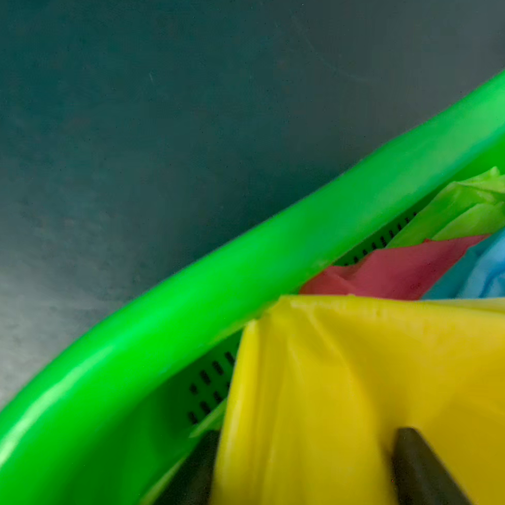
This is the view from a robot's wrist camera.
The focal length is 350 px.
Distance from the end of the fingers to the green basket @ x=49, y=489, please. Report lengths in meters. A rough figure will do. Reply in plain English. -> Something like 0.06 meters.
